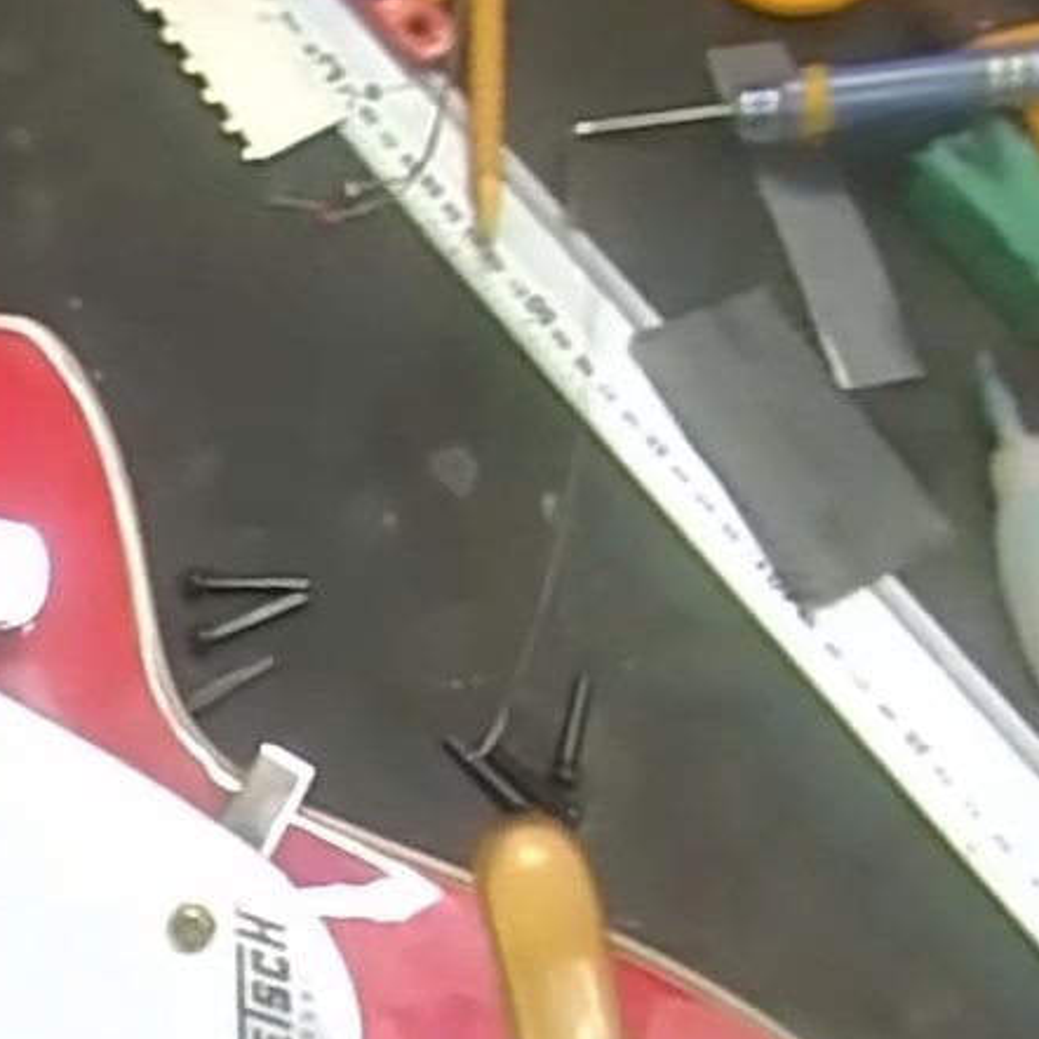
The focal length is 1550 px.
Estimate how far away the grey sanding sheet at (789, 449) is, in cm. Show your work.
Opposite edges: (699, 309), (877, 582)
Actual size ≈ 8.7 cm
Size in the image = sqrt((877 - 699)^2 + (582 - 309)^2) = 326 px
Depth = focal length * actual size / size in the image = 1550 * 8.7 / 326 = 41.4 cm
